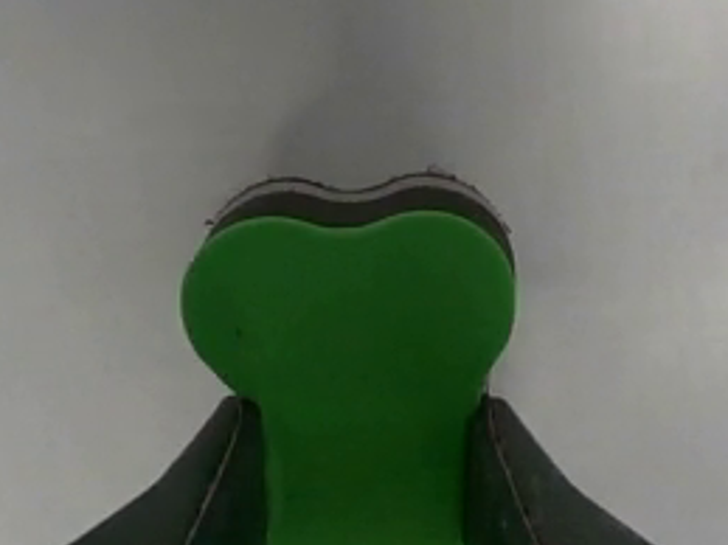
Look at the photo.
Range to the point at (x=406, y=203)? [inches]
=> 5.2 inches
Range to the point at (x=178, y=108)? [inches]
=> 6.7 inches
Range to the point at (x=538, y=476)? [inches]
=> 4.5 inches
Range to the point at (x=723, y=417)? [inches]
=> 7.1 inches
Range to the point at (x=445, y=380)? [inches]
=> 5.3 inches
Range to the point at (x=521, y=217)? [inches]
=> 6.8 inches
